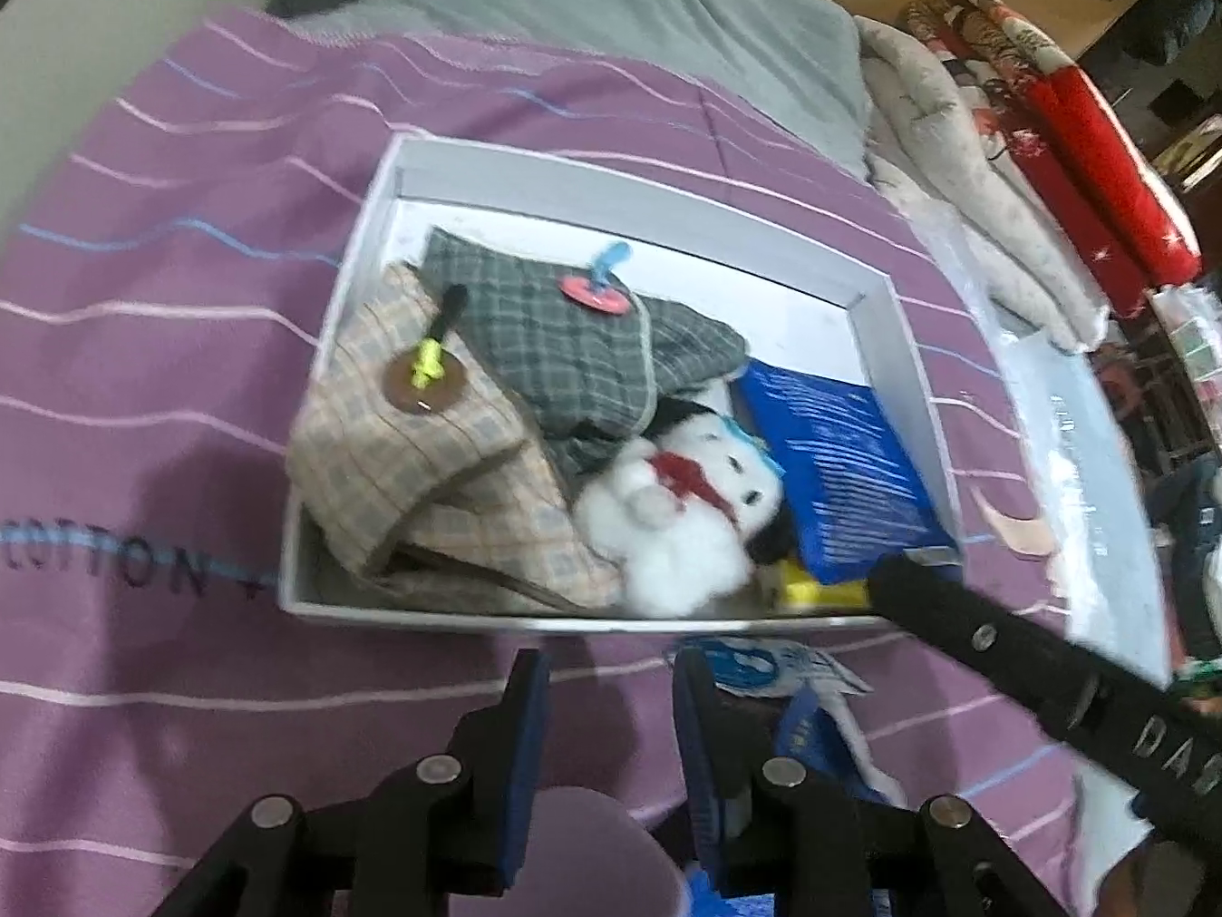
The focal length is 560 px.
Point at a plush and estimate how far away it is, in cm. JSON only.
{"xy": [675, 512], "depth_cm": 15.8}
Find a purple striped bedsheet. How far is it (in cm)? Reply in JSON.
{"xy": [157, 434], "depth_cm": 12.4}
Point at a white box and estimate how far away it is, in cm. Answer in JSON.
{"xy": [514, 200], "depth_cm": 21.9}
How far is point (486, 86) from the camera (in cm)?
22.1
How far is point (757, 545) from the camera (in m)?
0.185
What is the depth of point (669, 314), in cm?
19.5
